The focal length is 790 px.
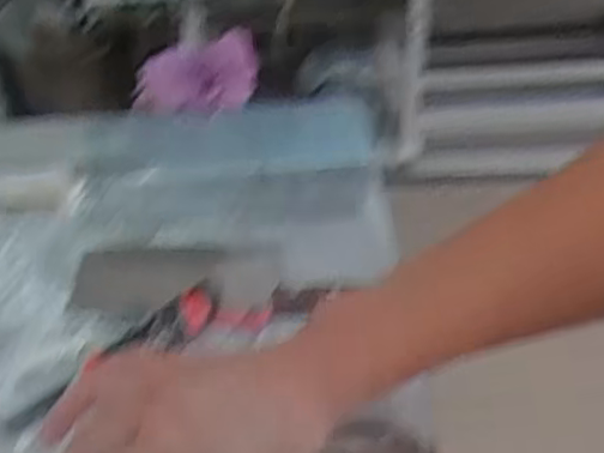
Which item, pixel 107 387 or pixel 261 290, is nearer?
pixel 107 387

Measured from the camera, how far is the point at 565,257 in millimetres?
399

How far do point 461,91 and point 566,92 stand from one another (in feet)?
0.889

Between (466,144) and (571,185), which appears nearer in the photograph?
(571,185)

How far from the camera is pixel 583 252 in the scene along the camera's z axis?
0.396 metres

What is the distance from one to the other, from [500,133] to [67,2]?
1.149m

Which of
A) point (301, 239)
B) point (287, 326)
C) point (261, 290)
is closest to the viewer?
point (287, 326)

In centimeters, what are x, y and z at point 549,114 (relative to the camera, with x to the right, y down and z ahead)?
(64.9, -29.4, 209.4)

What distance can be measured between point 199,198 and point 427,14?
42.84 inches

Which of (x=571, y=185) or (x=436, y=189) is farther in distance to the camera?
(x=436, y=189)

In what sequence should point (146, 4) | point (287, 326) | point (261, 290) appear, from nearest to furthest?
point (287, 326), point (261, 290), point (146, 4)

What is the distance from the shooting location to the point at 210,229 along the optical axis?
2.981 feet

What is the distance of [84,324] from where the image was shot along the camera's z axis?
0.770 m

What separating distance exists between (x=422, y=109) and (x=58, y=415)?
1672 millimetres

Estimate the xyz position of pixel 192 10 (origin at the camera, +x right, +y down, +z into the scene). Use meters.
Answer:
(-0.235, -0.464, 1.683)

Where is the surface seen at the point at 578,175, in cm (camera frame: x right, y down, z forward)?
(13.4, -2.5, 38.6)

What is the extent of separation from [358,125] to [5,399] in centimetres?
48.8

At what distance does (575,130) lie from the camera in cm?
220.7

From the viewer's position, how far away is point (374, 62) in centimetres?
189.7

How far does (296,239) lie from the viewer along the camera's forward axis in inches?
37.01

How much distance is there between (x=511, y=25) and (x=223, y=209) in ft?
5.188

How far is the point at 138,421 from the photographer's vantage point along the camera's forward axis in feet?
1.373

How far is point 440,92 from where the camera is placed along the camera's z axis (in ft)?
6.489
